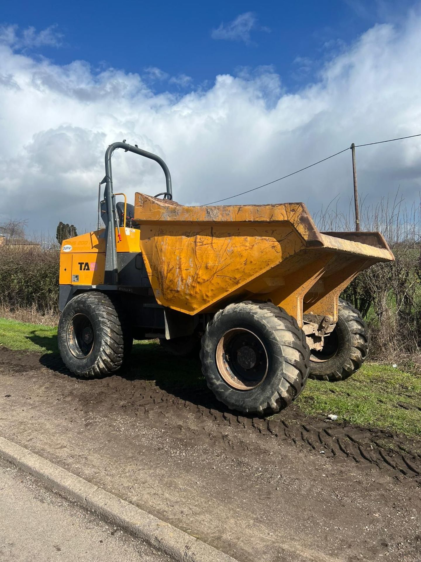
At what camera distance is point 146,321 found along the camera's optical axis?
612 cm

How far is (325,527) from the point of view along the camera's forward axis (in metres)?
2.71

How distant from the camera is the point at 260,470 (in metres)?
3.46

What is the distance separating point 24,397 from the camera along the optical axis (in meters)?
5.45

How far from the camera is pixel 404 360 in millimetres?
6938

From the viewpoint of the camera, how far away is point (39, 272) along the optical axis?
13.7 metres

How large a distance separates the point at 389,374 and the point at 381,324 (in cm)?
126

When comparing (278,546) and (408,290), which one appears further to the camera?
(408,290)

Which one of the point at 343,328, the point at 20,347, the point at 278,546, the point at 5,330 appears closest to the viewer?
the point at 278,546

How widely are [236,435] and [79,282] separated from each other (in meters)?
3.95

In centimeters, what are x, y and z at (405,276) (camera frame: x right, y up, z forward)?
(325, 8, 741)

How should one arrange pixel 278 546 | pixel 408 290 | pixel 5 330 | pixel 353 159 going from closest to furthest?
pixel 278 546
pixel 408 290
pixel 5 330
pixel 353 159

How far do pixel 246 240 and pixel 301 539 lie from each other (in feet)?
8.84

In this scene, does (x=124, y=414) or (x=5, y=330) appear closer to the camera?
(x=124, y=414)

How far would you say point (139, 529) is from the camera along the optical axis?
8.76 feet

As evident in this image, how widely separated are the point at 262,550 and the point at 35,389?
4.18 metres

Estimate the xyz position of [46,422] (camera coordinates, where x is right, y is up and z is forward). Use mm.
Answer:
(-1670, -1443, 4547)

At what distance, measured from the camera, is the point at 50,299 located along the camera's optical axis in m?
13.4

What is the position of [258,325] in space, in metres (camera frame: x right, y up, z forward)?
(0.48, -0.44, 4.45)

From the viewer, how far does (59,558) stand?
2.52m

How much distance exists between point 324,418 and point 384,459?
0.91 meters

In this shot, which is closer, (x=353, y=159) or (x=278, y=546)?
(x=278, y=546)

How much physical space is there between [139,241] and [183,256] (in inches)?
48.4
